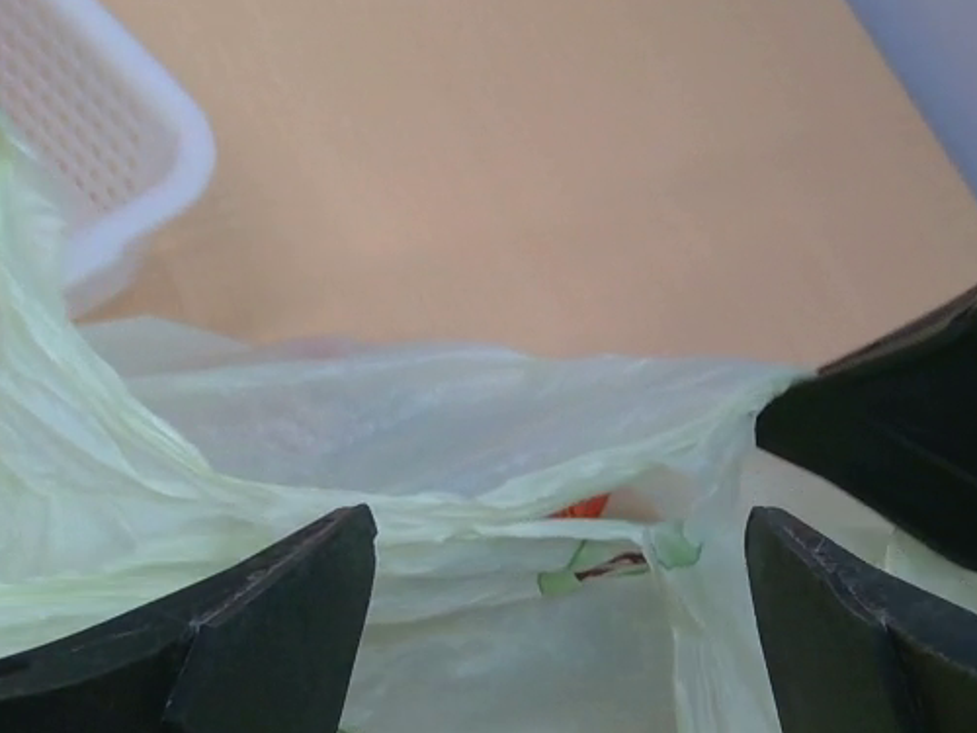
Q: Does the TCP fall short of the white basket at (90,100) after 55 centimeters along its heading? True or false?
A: False.
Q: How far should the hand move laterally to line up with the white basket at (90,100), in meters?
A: 0.199 meters to the left.
